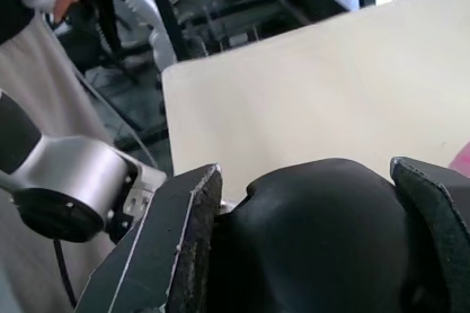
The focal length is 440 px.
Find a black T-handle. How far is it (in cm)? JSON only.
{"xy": [313, 291], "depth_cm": 7.1}
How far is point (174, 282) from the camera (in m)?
0.062
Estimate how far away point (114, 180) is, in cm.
35.9
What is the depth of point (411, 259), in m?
0.073
